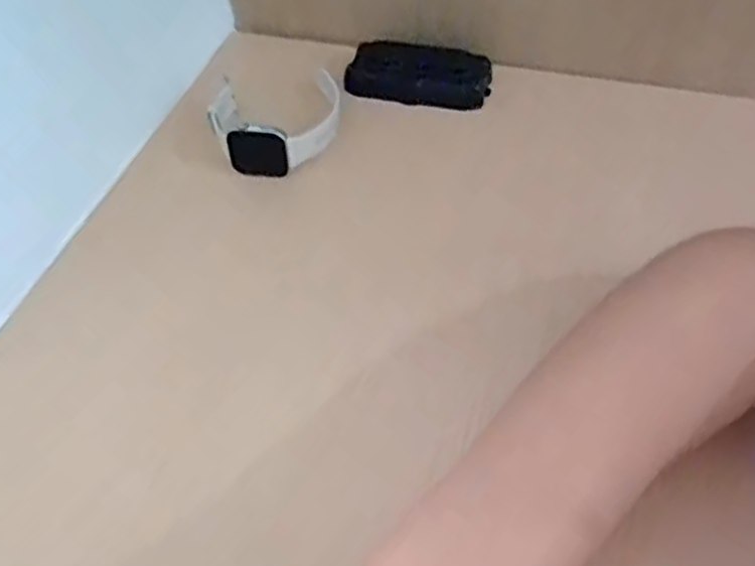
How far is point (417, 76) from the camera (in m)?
0.522
